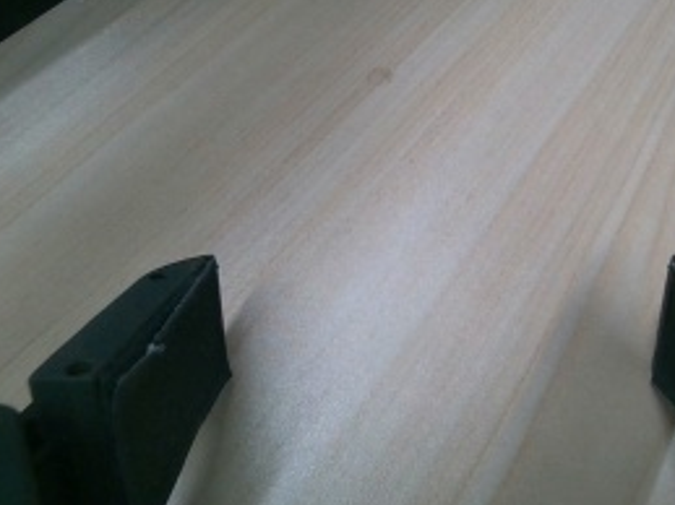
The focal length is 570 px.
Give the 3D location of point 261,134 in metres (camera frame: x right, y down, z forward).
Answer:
(-0.017, -0.027, 0.131)

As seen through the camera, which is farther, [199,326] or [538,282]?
[538,282]

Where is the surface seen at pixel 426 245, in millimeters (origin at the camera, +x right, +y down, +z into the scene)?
(18, -1, 114)

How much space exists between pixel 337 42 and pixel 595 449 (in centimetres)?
11.0

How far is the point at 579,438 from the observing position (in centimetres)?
9.4

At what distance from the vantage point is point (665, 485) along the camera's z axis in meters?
0.09

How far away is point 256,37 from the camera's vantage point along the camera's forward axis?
0.481 ft

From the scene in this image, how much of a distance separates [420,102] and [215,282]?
7.1 centimetres

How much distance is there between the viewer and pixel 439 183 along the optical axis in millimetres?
122

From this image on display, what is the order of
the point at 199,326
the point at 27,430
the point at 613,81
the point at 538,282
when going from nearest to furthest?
1. the point at 27,430
2. the point at 199,326
3. the point at 538,282
4. the point at 613,81

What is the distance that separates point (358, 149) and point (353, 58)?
1.13 inches

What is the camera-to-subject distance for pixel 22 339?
4.36 inches

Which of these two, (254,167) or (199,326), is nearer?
(199,326)

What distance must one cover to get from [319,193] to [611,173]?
0.211ft

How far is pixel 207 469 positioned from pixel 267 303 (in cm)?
3.1

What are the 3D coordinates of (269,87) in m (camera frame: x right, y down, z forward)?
(-0.016, -0.040, 0.138)

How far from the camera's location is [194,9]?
0.15 metres

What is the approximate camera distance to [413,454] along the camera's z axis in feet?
0.31

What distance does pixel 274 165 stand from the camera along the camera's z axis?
4.98 inches

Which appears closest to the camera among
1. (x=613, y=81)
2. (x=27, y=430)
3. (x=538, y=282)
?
(x=27, y=430)

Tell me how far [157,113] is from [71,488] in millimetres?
94

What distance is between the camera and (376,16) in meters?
0.15

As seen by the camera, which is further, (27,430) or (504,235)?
(504,235)
